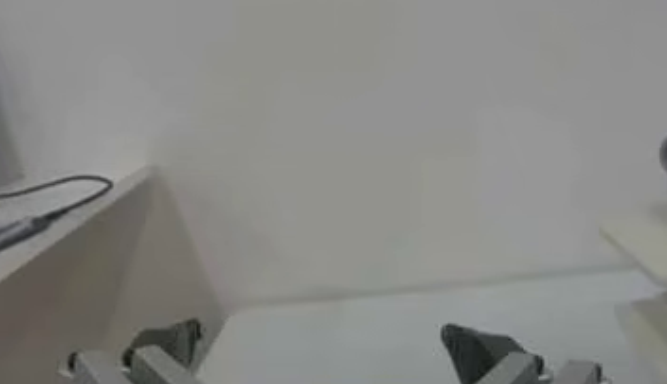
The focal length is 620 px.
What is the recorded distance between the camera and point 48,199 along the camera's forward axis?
2.050 ft

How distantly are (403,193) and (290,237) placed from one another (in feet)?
0.493

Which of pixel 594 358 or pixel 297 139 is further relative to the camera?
pixel 297 139

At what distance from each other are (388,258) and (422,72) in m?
0.223

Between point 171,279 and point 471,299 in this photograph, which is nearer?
point 471,299

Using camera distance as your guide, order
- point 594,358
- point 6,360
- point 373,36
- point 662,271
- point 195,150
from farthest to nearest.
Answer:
point 6,360 > point 195,150 > point 373,36 > point 594,358 > point 662,271

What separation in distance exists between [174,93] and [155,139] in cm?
6.3

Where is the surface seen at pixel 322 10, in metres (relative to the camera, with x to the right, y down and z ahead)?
(-0.014, -0.206, 0.703)

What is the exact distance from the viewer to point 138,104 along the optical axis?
0.762m

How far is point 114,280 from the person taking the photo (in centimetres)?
82.4

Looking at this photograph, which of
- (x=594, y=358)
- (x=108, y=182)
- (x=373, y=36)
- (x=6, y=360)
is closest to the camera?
(x=594, y=358)

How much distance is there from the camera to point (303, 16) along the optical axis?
2.322ft

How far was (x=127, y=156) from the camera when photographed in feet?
2.557

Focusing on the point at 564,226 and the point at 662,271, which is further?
the point at 564,226

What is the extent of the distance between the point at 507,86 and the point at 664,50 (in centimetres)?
16.0

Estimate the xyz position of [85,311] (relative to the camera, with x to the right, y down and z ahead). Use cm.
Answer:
(-34.3, 16.4, 84.3)

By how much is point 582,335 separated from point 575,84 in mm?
265

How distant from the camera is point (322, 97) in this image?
0.726 meters

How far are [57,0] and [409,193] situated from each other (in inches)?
19.39

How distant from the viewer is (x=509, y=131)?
703 mm

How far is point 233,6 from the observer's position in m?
0.717

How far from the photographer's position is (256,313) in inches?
30.46

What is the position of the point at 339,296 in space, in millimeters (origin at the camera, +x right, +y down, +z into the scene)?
(5, 129, 778)
